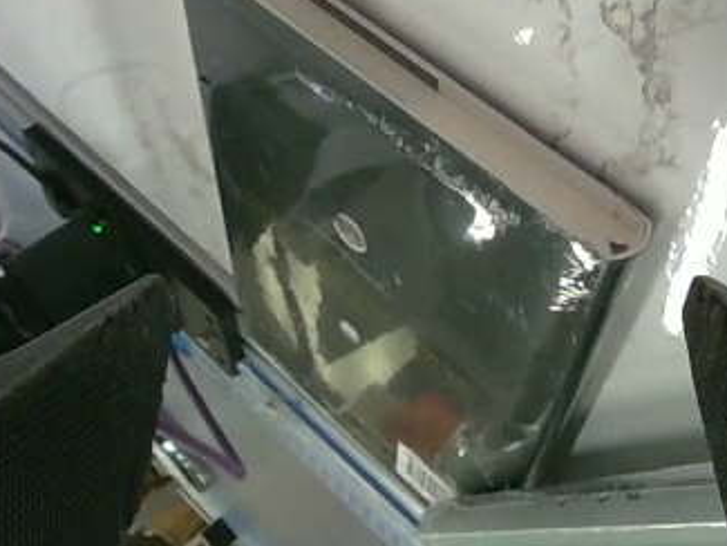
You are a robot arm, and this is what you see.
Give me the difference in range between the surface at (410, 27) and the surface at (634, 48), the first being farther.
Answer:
roughly 5.0 cm
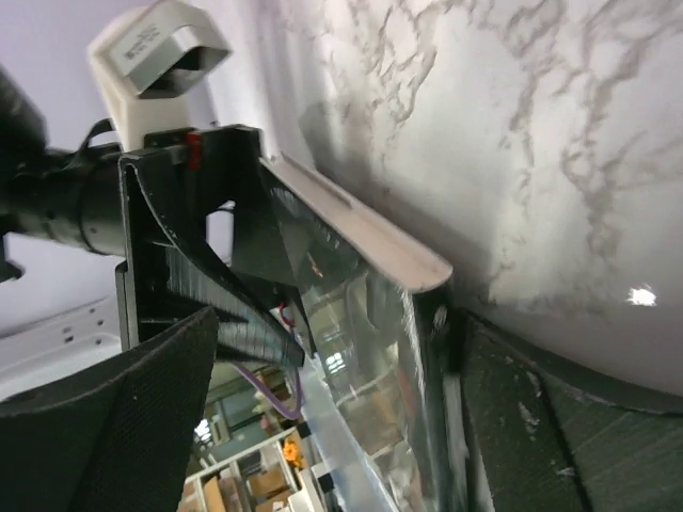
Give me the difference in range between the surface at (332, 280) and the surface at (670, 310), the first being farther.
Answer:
roughly 10.6 cm
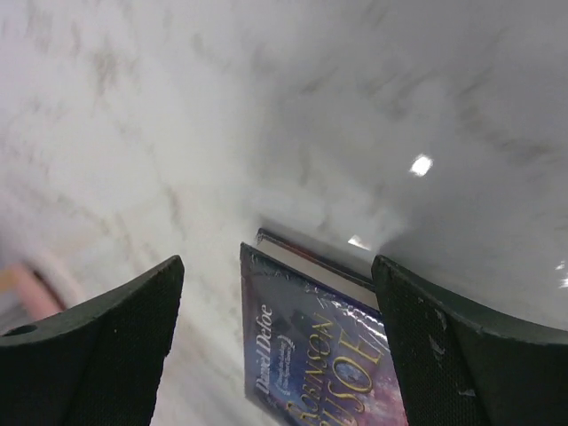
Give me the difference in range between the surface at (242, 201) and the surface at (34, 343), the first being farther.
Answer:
roughly 11.3 cm
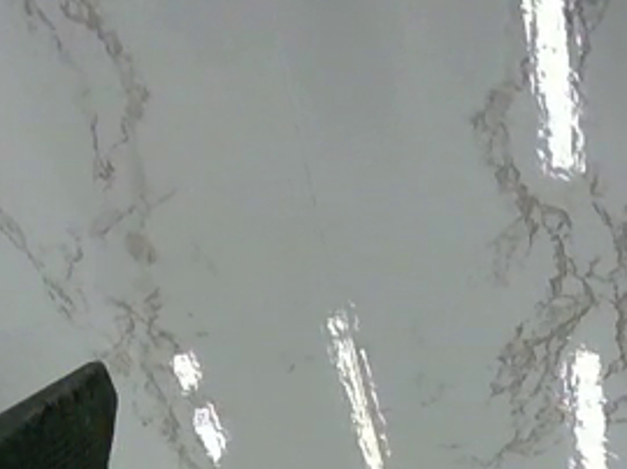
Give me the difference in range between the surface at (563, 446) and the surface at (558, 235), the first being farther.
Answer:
roughly 3.8 cm
